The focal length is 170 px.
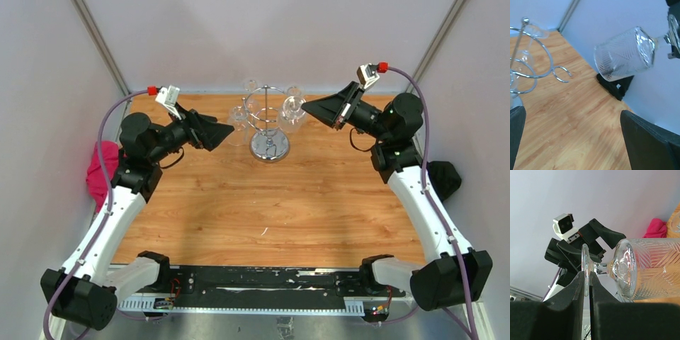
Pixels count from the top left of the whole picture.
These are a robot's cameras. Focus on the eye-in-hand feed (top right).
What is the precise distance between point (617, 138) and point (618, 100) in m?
0.22

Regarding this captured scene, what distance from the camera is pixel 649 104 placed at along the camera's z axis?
0.89 m

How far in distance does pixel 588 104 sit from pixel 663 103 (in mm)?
383

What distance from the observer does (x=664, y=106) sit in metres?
0.86

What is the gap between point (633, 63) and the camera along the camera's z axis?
25.1 centimetres

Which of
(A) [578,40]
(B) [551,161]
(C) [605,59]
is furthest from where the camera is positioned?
(A) [578,40]

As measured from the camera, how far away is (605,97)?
79.9 centimetres

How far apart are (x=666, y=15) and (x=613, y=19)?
224mm

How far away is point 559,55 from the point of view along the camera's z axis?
79.0 cm

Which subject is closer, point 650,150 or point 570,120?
point 650,150

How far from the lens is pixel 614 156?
614 mm

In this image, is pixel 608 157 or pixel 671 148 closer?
pixel 671 148

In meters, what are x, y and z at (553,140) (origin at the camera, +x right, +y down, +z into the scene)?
(-0.127, 0.169, 0.507)

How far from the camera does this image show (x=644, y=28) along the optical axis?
2.579 ft

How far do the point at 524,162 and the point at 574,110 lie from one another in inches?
10.37

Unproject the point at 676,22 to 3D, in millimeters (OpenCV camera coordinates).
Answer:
(130, -100, 293)

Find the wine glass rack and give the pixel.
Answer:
(517, 52)

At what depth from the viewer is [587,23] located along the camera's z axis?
89.6 centimetres
